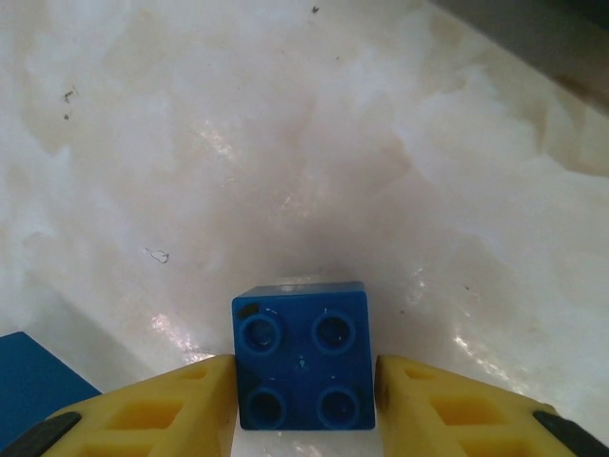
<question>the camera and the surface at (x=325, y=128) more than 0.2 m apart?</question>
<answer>Nope.</answer>
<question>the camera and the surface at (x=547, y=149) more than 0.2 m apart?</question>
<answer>Nope.</answer>
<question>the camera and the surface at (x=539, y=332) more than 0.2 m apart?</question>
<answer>Nope.</answer>
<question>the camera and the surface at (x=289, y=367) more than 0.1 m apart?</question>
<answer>Nope.</answer>
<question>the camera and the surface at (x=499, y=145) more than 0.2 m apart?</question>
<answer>Nope.</answer>
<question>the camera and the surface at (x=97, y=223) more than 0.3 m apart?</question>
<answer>Nope.</answer>
